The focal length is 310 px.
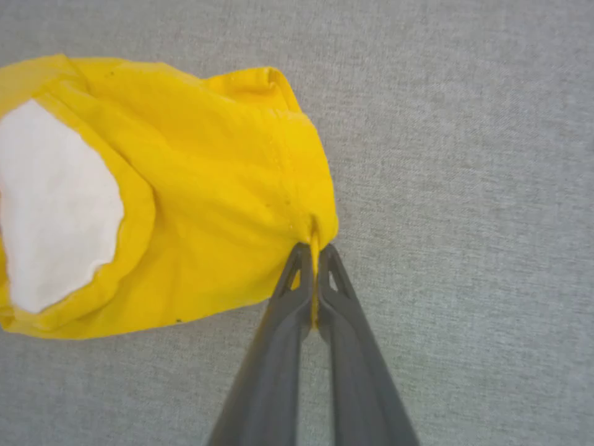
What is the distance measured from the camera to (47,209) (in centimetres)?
11.0

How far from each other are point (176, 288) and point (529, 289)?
151 mm

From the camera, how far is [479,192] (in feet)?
0.442

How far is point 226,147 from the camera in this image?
11.4 centimetres

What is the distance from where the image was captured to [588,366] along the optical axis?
0.407ft

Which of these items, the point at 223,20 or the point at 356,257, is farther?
the point at 223,20

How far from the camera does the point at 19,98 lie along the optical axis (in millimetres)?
116

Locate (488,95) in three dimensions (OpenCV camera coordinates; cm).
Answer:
(9.2, -6.1, 14.2)

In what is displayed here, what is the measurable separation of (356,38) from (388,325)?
5.42 inches

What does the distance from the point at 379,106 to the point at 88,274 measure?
0.142 metres

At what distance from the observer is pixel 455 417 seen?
12.5cm

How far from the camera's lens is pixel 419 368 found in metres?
0.128

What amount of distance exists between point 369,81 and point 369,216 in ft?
0.217

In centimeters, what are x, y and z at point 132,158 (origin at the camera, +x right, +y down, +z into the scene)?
(-6.5, -2.6, 12.1)

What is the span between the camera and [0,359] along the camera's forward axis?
0.463 ft

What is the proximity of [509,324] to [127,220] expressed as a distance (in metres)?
0.163

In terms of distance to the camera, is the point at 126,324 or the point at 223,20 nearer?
the point at 126,324

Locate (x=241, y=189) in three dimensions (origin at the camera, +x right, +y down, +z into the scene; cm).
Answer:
(-2.0, -1.2, 11.4)

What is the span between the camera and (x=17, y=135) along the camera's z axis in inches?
4.41
